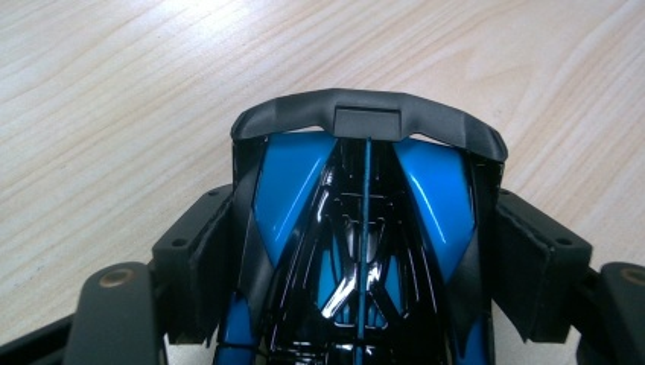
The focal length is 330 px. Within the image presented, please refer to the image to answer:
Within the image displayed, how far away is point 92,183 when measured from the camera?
11.5 cm

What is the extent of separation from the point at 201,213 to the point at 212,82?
0.245 feet

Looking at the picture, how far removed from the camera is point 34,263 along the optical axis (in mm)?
105

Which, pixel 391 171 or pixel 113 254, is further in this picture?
pixel 113 254

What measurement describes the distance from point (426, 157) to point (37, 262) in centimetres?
12.3

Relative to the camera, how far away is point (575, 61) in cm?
13.5

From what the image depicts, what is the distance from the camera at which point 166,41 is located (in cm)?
13.9

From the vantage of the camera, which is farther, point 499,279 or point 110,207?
point 110,207

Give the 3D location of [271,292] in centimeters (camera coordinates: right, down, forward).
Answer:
(-1.1, 2.4, 7.3)

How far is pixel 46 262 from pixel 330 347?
97 millimetres

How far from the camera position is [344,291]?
0.074m

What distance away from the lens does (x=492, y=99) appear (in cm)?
12.8

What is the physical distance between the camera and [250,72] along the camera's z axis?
133 millimetres

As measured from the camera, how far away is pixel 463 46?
0.452ft

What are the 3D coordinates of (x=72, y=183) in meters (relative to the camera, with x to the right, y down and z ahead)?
(-0.088, 0.000, 0.115)

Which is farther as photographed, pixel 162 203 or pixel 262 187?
pixel 162 203

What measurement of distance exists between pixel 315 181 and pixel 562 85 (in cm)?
11.7

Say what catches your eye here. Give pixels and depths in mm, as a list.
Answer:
- glossy blue-and-black plastic toy car (365, 251): 76 mm
- pale wood-grain tabletop (114, 98): 129 mm
